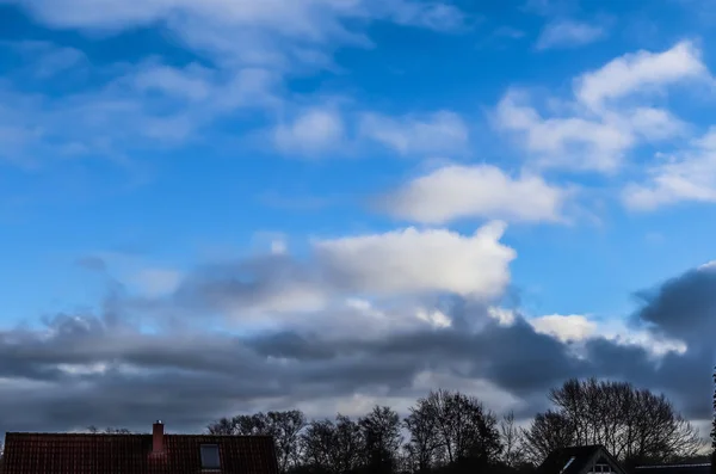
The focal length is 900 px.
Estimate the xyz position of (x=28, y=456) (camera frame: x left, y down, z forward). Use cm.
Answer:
(2002, 1332, 5447)

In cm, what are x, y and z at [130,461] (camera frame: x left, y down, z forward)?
(1410, 1391, 5566)

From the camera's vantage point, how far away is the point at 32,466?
54031mm

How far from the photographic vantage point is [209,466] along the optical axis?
56.1 metres

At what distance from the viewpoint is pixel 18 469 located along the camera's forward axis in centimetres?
5356

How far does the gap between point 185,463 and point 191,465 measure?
380mm

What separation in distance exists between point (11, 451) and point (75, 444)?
3758mm

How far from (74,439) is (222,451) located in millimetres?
9230

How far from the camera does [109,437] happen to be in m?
57.2

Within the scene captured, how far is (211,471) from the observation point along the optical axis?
5588 cm

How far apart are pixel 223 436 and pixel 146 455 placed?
524 centimetres

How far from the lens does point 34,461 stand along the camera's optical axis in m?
54.3

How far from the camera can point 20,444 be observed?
54938mm

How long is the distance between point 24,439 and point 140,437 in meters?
6.98

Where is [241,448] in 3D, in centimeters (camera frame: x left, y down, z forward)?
(751, 1364, 5797)

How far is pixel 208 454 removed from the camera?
2239 inches

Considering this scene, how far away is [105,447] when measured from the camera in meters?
56.3

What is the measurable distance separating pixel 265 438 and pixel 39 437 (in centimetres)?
1414
